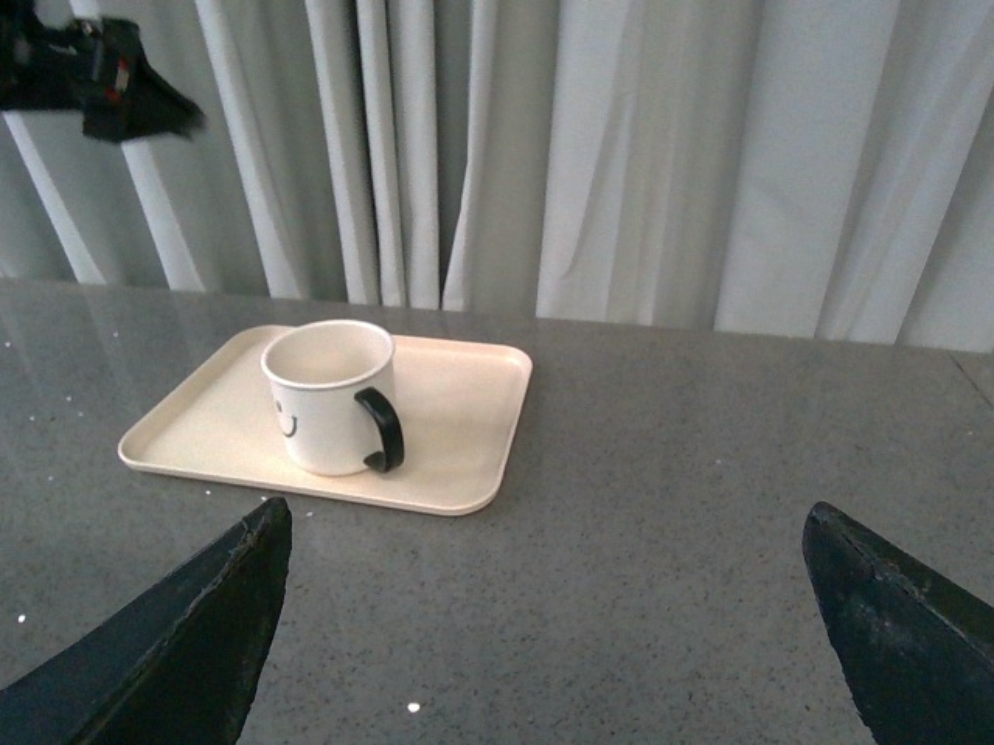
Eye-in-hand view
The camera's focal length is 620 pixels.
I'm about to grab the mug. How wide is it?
around 8.3 centimetres

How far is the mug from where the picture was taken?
around 42.1 centimetres

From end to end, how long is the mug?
around 12.2 centimetres

